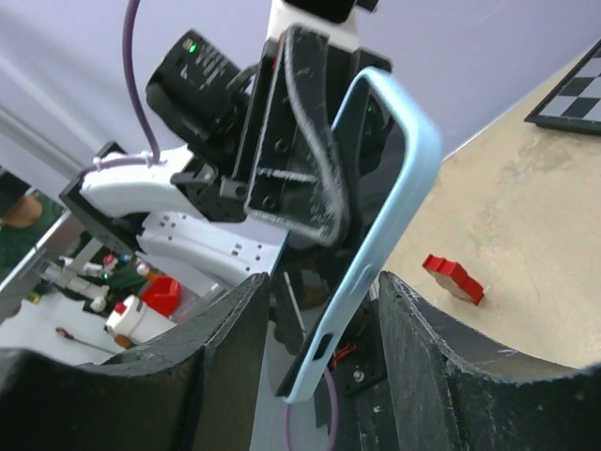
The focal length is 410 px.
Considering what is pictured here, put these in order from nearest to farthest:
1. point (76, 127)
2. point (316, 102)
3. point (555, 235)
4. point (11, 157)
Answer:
point (316, 102) → point (555, 235) → point (76, 127) → point (11, 157)

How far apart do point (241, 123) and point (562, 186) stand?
40.4 centimetres

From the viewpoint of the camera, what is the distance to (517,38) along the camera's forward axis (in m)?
0.63

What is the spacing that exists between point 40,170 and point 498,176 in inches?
35.83

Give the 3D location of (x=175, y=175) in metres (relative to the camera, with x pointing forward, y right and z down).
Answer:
(0.383, -0.115, -0.046)

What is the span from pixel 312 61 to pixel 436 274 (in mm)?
326

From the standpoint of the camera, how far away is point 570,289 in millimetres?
389

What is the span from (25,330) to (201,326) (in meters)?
3.06

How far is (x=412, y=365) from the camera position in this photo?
0.09 m

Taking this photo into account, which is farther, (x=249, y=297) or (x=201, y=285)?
(x=201, y=285)

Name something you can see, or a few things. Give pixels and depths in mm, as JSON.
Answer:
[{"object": "case", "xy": [411, 184], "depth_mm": 122}]

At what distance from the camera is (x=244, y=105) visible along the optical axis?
0.28 m

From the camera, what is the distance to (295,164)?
0.661ft

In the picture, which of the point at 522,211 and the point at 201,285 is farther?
the point at 201,285

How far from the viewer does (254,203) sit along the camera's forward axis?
0.21 meters

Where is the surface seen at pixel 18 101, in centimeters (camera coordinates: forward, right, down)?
(80.3, -53.6, -23.6)

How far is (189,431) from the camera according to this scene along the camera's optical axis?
0.07 meters

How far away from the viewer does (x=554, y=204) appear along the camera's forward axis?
467mm
